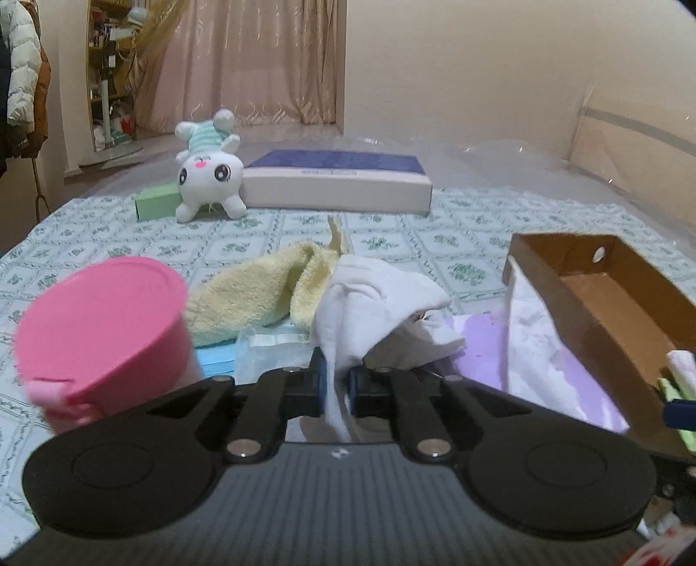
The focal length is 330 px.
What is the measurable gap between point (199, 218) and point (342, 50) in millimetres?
1085

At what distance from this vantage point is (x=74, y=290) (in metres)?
0.120

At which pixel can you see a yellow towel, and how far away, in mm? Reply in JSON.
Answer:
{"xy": [257, 292], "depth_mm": 277}

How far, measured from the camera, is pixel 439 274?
0.379 m

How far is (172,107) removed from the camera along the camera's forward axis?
5.686 ft

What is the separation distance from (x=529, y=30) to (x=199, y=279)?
1698mm

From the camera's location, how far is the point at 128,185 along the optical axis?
0.701 m

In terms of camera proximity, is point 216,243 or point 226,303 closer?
point 226,303

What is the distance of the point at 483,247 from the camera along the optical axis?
0.437 meters

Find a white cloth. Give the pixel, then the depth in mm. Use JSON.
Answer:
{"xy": [374, 301], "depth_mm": 129}

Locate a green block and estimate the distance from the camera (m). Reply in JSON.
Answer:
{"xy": [157, 205], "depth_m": 0.519}

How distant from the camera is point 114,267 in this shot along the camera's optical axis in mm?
139

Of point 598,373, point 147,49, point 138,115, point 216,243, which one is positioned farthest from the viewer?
point 138,115

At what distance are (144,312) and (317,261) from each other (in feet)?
0.610

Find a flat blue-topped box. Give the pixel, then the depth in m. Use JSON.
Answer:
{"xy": [339, 179], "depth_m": 0.524}

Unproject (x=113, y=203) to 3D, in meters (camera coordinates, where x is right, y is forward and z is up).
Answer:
(-0.518, 0.598, 0.166)

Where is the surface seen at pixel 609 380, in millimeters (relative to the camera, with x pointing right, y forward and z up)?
(214, 181, -83)

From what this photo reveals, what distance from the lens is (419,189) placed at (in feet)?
1.694

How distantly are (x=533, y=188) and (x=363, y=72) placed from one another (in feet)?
2.723

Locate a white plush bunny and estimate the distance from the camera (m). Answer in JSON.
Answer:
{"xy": [209, 170], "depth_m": 0.474}

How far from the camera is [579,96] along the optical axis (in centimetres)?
114.5

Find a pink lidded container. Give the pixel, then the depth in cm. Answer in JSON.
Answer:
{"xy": [100, 314], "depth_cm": 10.8}

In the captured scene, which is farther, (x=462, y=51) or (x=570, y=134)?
(x=570, y=134)
